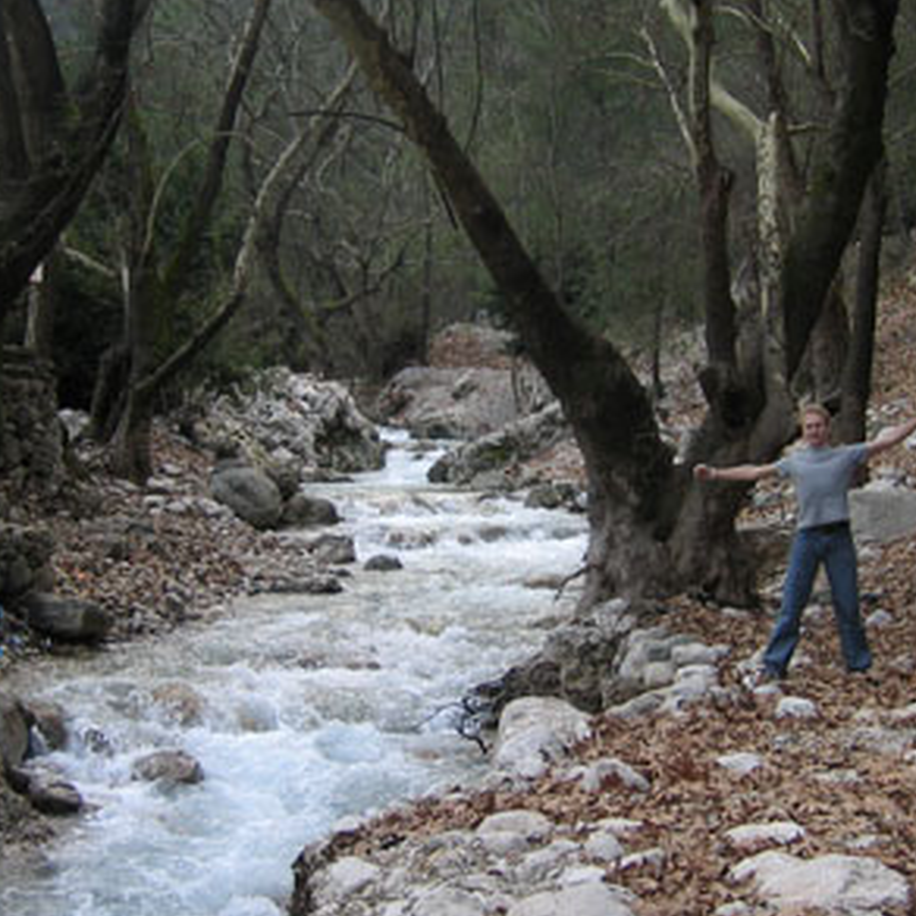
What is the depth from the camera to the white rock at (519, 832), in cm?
516.0
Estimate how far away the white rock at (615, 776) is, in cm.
568.4
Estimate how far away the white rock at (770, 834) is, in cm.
460.2
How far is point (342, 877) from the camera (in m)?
5.164
